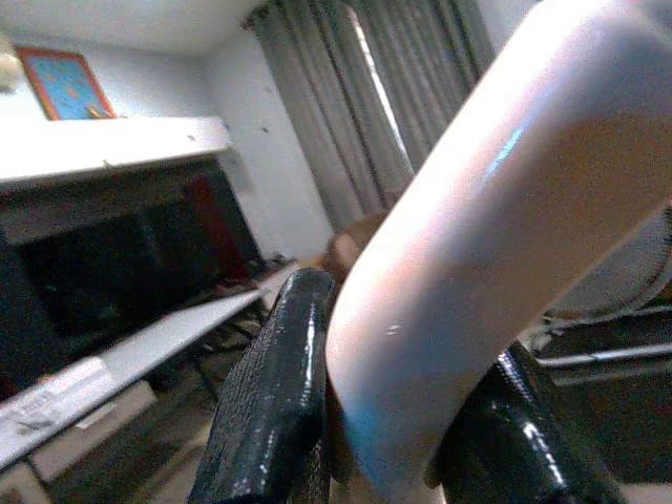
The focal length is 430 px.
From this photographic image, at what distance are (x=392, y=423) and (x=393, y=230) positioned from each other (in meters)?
0.03

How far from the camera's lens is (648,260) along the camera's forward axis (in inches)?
34.34

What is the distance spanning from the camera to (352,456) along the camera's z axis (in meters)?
0.06

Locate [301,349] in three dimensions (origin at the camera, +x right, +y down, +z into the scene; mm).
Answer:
(-5, 15, 62)

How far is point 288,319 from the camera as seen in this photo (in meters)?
0.07

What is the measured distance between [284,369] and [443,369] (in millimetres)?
22

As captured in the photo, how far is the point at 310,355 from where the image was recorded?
0.203ft

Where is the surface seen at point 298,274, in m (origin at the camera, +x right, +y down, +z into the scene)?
(-0.009, 0.007, 0.102)

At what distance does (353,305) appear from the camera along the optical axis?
0.200 ft

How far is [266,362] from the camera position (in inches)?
2.37

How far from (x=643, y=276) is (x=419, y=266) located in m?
1.03

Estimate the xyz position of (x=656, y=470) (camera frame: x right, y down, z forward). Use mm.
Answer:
(657, 457, 871)

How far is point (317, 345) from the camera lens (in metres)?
0.07

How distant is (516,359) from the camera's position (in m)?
0.06

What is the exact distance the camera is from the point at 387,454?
0.200 ft
